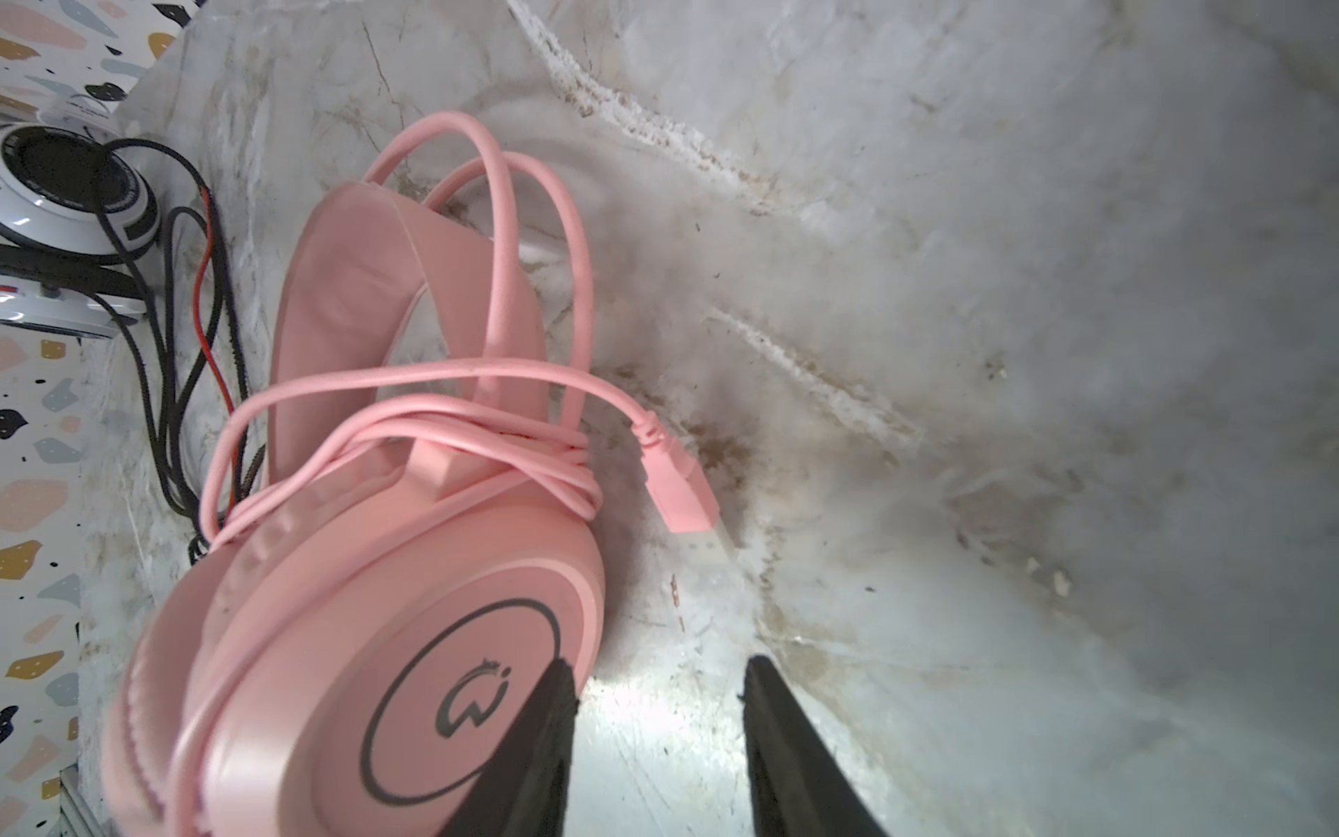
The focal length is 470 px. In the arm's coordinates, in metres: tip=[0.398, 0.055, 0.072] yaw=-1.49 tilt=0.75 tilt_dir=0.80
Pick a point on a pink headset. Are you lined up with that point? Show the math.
Pink headset: at (341, 658)
Spot straight below the gripper: (746, 606)
Offset right in the picture ≈ -0.050 m
Offset up in the picture ≈ 0.006 m (measured parallel to the ground, though from here the point appears below the landing spot)
Picture right, in the arm's axes = (cos(yaw), sin(yaw)) = (cos(-1.49), sin(-1.49)) = (0.081, -0.997)
Picture up, in the arm's axes = (-sin(yaw), cos(yaw)) = (0.997, 0.081)
Move = offset right × picture right + offset up × picture up = -0.050 × (0.081, -0.997) + 0.006 × (0.997, 0.081) = (0.002, 0.050) m
Goal = tip + move = (0.398, 0.055) + (0.002, 0.050) = (0.400, 0.105) m
Distance to move = √(0.002² + 0.050²) = 0.050 m
Lined up (within 0.02 m)? 0.050 ≥ 0.02, so no
